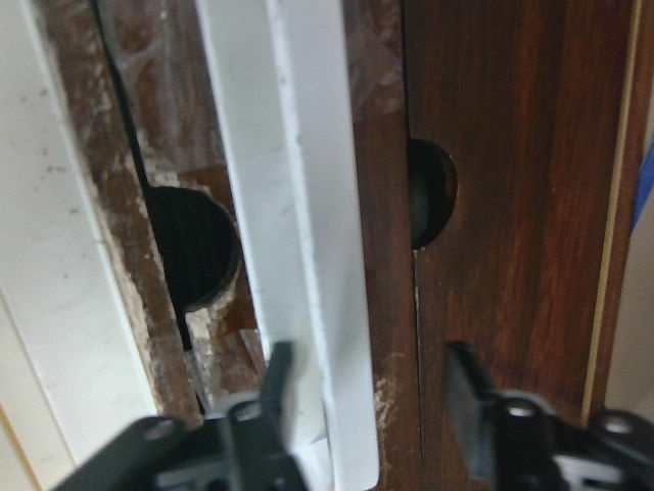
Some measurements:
farther object (point column 441, row 141 | point column 60, row 46) ... Point column 441, row 141
3D distance between point column 301, row 183 and point column 590, row 222 ... 14.0 centimeters
camera range to point column 590, row 222 ... 19.8 centimeters
farther from viewpoint point column 413, row 460 vs point column 301, row 183 ... Point column 413, row 460
point column 441, row 141 distance from point column 30, row 381 ... 14.3 centimeters
camera-to-point column 30, row 381 distance ... 13.4 centimeters
point column 323, row 426 depth value ... 15.8 centimeters
